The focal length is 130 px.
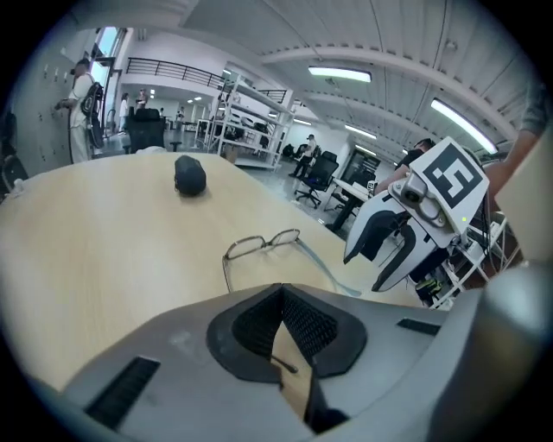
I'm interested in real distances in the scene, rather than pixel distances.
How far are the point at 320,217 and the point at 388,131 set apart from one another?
13.520 feet

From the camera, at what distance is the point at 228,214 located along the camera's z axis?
0.805 ft

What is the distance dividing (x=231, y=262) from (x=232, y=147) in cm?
313.7

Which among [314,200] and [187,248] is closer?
[187,248]

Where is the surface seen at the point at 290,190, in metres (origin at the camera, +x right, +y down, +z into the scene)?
(0.259, -0.726, 3.053)

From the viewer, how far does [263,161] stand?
4107mm

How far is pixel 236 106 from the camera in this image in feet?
6.840

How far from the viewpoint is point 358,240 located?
15.8 cm

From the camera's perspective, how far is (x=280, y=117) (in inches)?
132.65

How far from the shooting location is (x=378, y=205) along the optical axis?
14.6 cm

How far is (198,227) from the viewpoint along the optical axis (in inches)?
7.56

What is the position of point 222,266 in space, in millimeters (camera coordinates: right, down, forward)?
(-75, 60, 158)

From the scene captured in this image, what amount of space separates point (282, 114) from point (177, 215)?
4.475m

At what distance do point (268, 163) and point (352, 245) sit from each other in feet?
14.576

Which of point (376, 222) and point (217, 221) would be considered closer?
point (376, 222)

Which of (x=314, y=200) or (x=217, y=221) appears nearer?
(x=217, y=221)

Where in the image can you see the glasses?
[263, 244]

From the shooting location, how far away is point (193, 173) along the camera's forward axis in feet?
0.731
